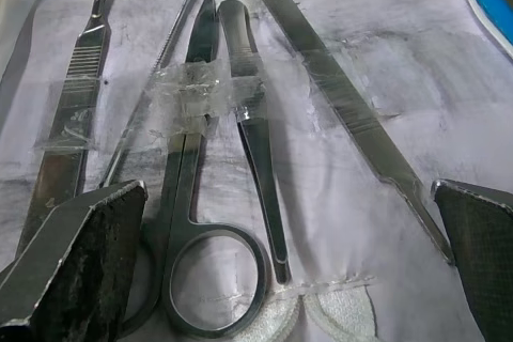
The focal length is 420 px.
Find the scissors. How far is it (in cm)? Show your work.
Pixel: (177, 233)
Edge pixels: (155, 224), (262, 251)
Size in pixels = sqrt((262 - 155)**2 + (251 - 224)**2) = 110 px
Real size ~ 2.6 cm
Depth = focal length * real size / size in pixels = 420 * 2.6 / 110 = 9.9 cm
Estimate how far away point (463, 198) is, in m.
0.093
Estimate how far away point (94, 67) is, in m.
0.130
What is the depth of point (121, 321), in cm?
8.2
